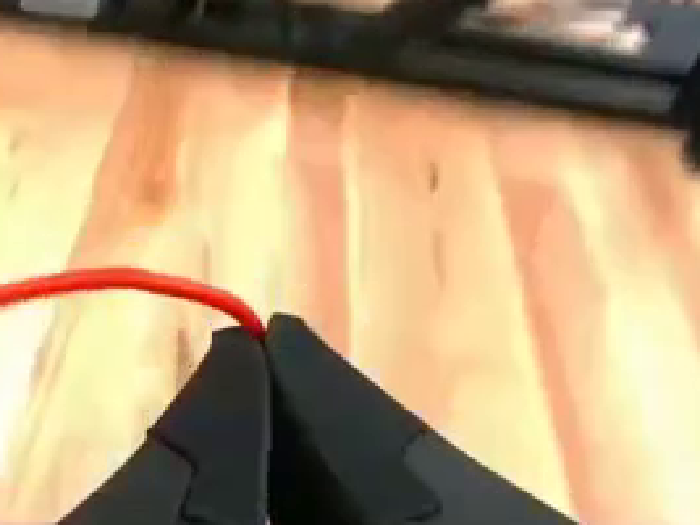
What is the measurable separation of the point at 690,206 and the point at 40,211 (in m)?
0.37

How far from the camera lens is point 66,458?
0.32 metres

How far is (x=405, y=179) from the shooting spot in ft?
1.62

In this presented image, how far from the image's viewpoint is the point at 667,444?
0.40 m

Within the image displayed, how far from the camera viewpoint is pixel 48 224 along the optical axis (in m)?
0.40

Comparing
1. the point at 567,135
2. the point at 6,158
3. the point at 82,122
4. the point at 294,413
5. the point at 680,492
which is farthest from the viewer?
the point at 567,135

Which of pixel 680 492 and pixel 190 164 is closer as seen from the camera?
pixel 680 492

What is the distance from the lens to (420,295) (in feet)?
1.41

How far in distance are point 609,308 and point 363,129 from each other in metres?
0.17

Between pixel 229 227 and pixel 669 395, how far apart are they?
217 millimetres

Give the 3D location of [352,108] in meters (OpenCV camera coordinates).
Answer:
(0.000, -0.095, 0.533)

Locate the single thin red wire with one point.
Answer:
(211, 300)

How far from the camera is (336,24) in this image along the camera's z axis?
0.55 m

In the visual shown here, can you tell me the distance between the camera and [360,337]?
1.310ft

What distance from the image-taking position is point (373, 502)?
0.213 feet

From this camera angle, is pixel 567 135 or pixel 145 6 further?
pixel 567 135

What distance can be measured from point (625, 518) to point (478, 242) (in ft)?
0.51

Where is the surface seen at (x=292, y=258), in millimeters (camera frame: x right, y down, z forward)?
(-30, -2, 425)
